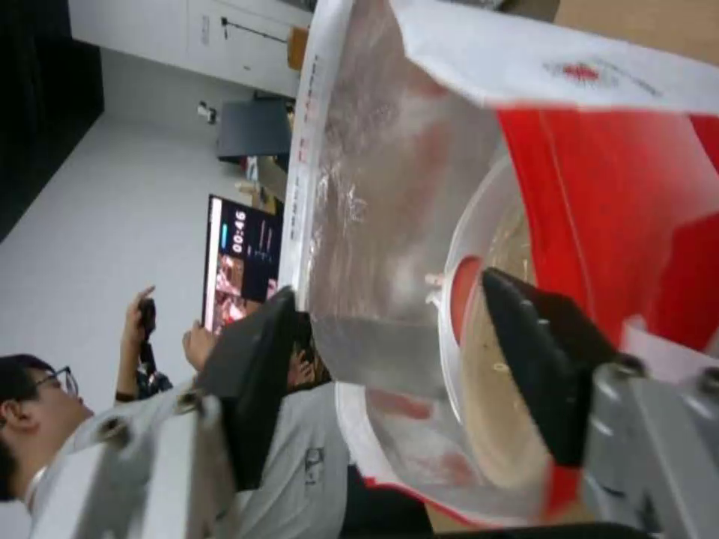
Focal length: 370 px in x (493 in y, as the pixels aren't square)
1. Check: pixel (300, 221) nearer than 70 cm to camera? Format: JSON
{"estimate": true}
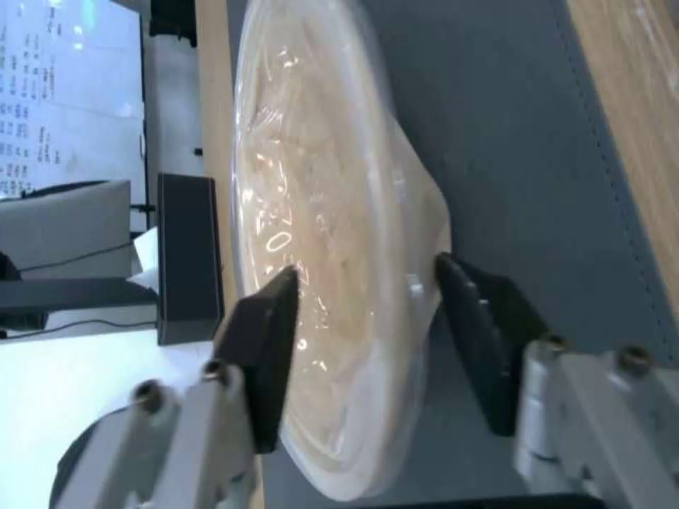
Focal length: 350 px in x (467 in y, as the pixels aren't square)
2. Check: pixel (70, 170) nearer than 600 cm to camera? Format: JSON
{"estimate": true}
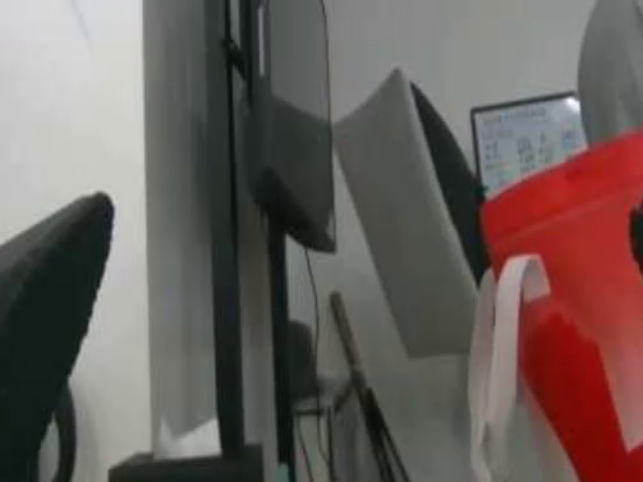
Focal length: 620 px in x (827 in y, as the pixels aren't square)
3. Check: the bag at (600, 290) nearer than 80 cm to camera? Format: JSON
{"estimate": true}
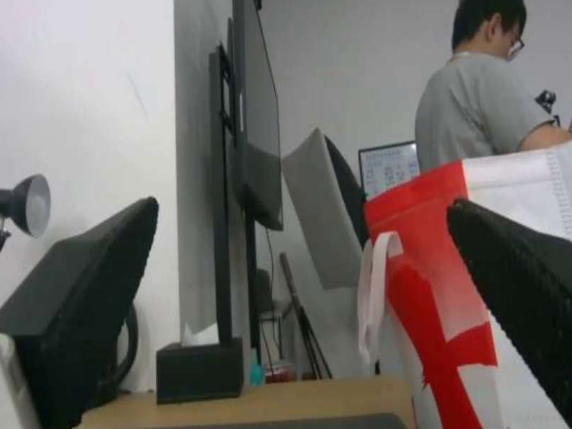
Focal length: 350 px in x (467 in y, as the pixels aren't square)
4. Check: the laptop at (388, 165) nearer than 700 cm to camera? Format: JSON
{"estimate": true}
